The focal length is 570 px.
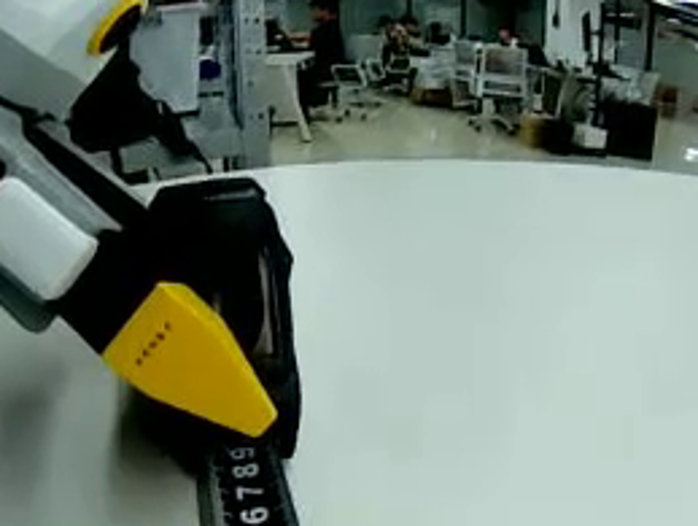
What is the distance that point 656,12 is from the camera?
512.7cm

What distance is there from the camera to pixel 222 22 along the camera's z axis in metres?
1.43

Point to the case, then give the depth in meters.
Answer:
(227, 303), 0.177 meters

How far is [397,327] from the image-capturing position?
0.904 ft

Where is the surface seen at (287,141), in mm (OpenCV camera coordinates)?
(-453, -933, 4258)

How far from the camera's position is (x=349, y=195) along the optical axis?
0.48 meters

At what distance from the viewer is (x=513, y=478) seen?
18.0cm

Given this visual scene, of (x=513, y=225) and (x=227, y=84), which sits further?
(x=227, y=84)

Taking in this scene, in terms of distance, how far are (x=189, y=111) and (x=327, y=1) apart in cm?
517.0

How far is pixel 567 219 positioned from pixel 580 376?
0.24 meters

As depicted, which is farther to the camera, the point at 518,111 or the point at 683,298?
the point at 518,111

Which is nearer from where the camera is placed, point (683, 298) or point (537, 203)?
point (683, 298)

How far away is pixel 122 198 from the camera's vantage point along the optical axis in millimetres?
219

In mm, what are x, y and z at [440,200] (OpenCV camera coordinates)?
(76, -53, 472)

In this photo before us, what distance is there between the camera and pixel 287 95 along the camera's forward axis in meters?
4.39

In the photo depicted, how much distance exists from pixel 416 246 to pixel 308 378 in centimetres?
16.6

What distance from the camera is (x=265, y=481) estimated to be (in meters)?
0.16

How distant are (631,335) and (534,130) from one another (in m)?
4.59
